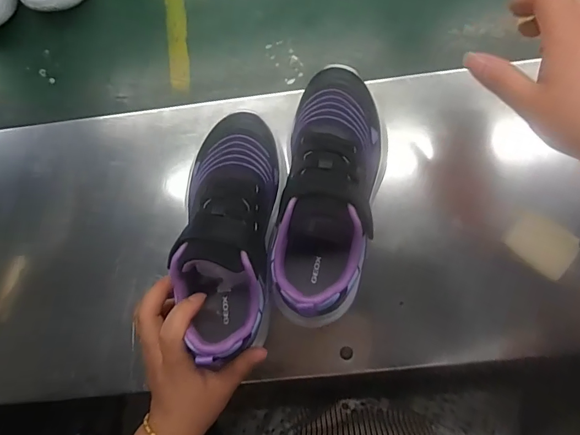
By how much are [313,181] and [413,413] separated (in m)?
0.32

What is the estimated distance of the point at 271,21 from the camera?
1.453 ft

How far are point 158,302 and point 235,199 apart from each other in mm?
101

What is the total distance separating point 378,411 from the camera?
1.565ft

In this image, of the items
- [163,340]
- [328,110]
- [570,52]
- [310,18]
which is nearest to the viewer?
[570,52]

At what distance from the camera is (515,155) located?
1.553 ft

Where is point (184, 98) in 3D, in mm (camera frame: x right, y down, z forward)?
(-109, -122, 445)

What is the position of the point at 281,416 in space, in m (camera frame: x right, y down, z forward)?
(-0.010, 0.231, 0.503)

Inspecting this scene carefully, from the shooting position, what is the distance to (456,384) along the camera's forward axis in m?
0.52

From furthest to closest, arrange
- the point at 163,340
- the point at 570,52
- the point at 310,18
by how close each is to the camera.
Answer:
the point at 310,18, the point at 163,340, the point at 570,52

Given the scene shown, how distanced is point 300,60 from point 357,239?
0.722 feet

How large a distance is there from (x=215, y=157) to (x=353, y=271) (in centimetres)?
15.0

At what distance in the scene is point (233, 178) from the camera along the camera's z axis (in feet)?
1.17

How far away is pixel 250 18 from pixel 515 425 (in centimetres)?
53.7

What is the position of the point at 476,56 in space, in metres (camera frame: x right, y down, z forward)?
(0.124, -0.107, 0.288)

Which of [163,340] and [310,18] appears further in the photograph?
[310,18]

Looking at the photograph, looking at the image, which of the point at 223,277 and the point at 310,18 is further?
the point at 310,18

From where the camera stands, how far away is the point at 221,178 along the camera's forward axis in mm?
360

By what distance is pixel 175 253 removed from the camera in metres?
0.32

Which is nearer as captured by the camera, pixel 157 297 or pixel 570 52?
pixel 570 52

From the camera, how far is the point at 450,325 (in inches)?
15.03

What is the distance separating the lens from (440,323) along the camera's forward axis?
0.39 meters

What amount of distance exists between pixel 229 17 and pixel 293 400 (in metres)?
0.43
